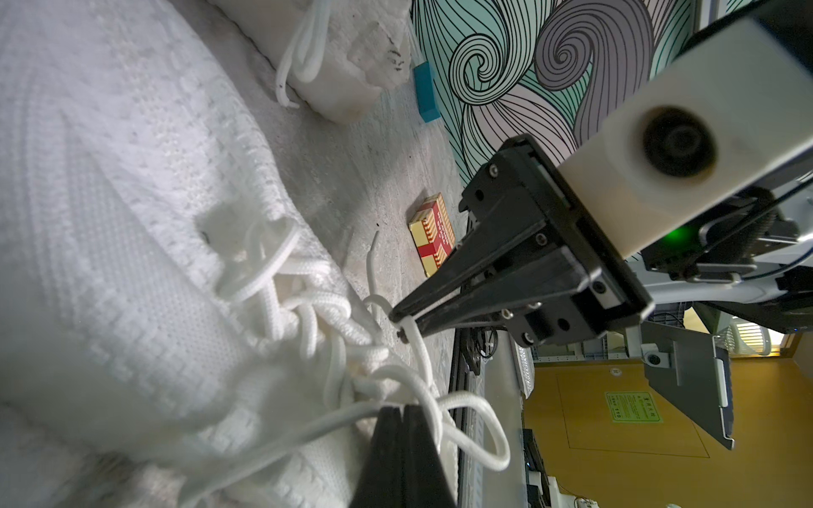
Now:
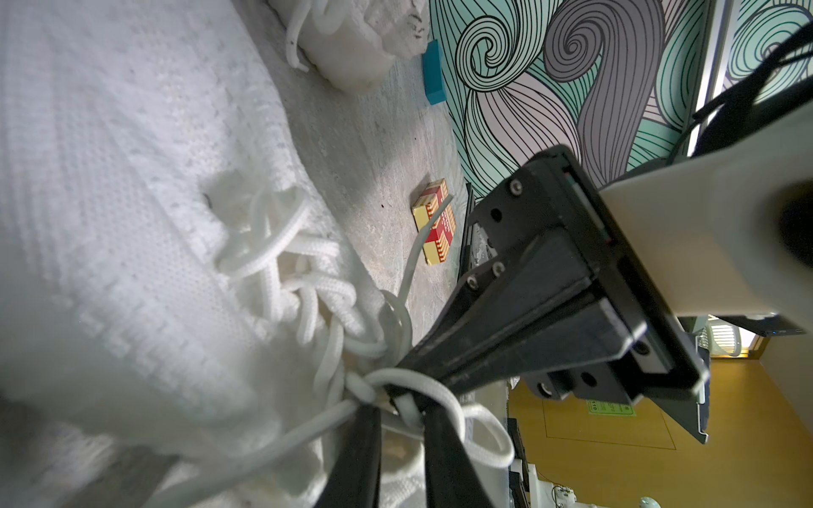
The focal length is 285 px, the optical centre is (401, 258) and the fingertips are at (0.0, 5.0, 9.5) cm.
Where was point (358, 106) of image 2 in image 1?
[350, 133]
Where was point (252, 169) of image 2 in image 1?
[245, 206]
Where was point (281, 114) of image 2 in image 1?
[268, 155]
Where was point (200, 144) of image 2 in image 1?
[196, 189]
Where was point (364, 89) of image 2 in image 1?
[354, 117]
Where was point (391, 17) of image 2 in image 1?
[372, 55]
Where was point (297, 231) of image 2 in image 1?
[289, 253]
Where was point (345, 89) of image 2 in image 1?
[335, 119]
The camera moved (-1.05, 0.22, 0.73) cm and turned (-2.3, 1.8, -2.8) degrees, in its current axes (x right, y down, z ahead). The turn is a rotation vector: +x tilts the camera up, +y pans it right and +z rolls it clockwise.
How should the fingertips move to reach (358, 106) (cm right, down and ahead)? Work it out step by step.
Same point in image 1: (350, 133)
Lens distortion: small
Corrected for the turn = (350, 133) rotated by (2.3, -1.8, 2.8) degrees = (346, 116)
Parallax in x = 346 - 358 = -12 px
Pixels from centre = 346 - 401 = -55 px
Depth = (focal length * move right - pixels from centre * move ahead) / parallax = (285 * (-1.05) - (-55) * 0.73) / (-12) = (-299.25 - (-40.15)) / (-12) = -259.1 / (-12) = 21.6 cm
Right of the camera ≈ -3.2 cm
Down from the camera ≈ -10.9 cm
Offset = (right, down, depth) - fingertips = (-3.2, -10.9, 21.6) - (0.0, 5.0, 9.5) = (-3.2, -15.9, 12.1) cm
Between the fingers? no
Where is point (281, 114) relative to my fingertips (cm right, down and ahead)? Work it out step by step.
Same point in image 1: (268, 155)
Lens distortion: small
Corrected for the turn = (268, 155) rotated by (2.3, -1.8, 2.8) degrees = (260, 133)
Parallax in x = 260 - 281 = -21 px
Pixels from centre = 260 - 401 = -141 px
Depth = (focal length * move right - pixels from centre * move ahead) / parallax = (285 * (-1.05) - (-141) * 0.73) / (-21) = (-299.25 - (-102.93)) / (-21) = -196.32 / (-21) = 9.3 cm
Right of the camera ≈ -3.9 cm
Down from the camera ≈ -4.4 cm
Offset = (right, down, depth) - fingertips = (-3.9, -4.4, 9.3) - (0.0, 5.0, 9.5) = (-3.9, -9.4, -0.2) cm
Between the fingers? no
